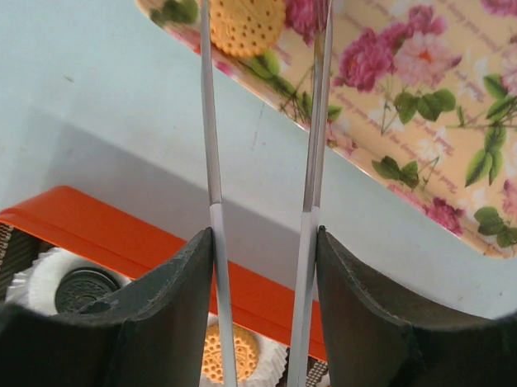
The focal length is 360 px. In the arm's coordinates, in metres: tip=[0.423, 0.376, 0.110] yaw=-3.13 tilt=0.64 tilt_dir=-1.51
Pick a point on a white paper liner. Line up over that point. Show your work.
White paper liner: at (272, 355)
Where the gripper would land: (271, 188)
Error right in the picture: about 0.002 m
Error up in the picture: about -0.122 m
Picture right, in the arm's axes = (cos(yaw), sin(yaw)) = (cos(-3.13), sin(-3.13)) = (-1.000, -0.012)
Picture up, in the arm's axes = (-sin(yaw), cos(yaw)) = (0.012, -1.000)
Move = error right * picture right + error up * picture up = 0.002 * (-1.000, -0.012) + (-0.122) * (0.012, -1.000) = (-0.003, 0.122) m
Goal = tip + move = (0.423, 0.376) + (-0.003, 0.122) = (0.420, 0.498) m
Length of the move = sqrt((-0.003)^2 + 0.122^2) = 0.122 m
Lined up already (within 0.02 m)? 0.122 >= 0.02, so no
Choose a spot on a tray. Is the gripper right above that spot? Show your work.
Tray: at (473, 82)
Where the gripper would land: (271, 188)
Error right in the picture: about 0.122 m
Error up in the picture: about 0.069 m
Picture right, in the arm's axes = (cos(yaw), sin(yaw)) = (cos(-3.13), sin(-3.13)) = (-1.000, -0.012)
Picture up, in the arm's axes = (-sin(yaw), cos(yaw)) = (0.012, -1.000)
Move = error right * picture right + error up * picture up = 0.122 * (-1.000, -0.012) + 0.069 * (0.012, -1.000) = (-0.121, -0.070) m
Goal = tip + move = (0.423, 0.376) + (-0.121, -0.070) = (0.302, 0.306) m
Length of the move = sqrt((-0.121)^2 + (-0.070)^2) = 0.140 m
Lined up (within 0.02 m)? 0.140 >= 0.02, so no
